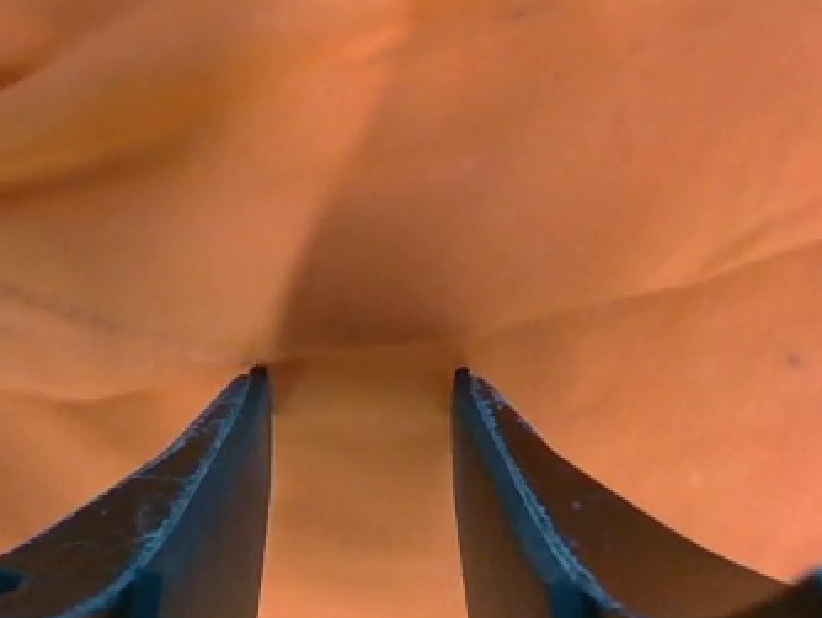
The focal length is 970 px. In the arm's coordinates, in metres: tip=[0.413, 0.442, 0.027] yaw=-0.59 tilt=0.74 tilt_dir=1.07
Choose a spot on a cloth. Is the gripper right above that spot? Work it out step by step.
Cloth: pixel (658, 50)
Spot straight below the gripper: (362, 386)
Gap right in the picture ≈ 0.043 m
Gap up in the picture ≈ 0.052 m
Picture right, in the arm's axes = (cos(yaw), sin(yaw)) = (cos(-0.59), sin(-0.59)) = (0.831, -0.556)
Picture up, in the arm's axes = (-sin(yaw), cos(yaw)) = (0.556, 0.831)
Move = gap right × picture right + gap up × picture up = 0.043 × (0.831, -0.556) + 0.052 × (0.556, 0.831) = (0.065, 0.019) m
Target = tip + move = (0.413, 0.442) + (0.065, 0.019) = (0.478, 0.461) m
Distance to move = √(0.065² + 0.019²) = 0.068 m
Lined up (within 0.02 m)? 0.068 ≥ 0.02, so no
